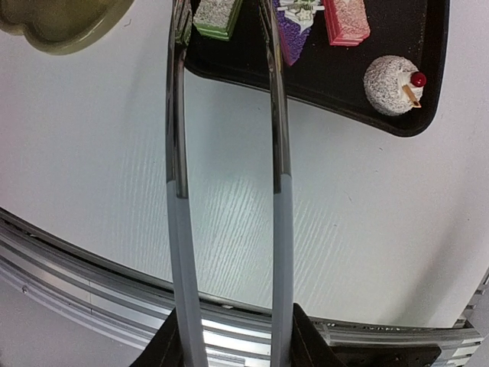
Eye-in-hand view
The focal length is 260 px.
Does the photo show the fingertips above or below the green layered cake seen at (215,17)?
below
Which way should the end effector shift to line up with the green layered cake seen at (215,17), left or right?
left
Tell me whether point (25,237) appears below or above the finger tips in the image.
above
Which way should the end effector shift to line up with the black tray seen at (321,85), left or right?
right
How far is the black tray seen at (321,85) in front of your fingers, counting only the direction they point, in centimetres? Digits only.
16.5
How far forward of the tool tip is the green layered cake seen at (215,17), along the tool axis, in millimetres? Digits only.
149
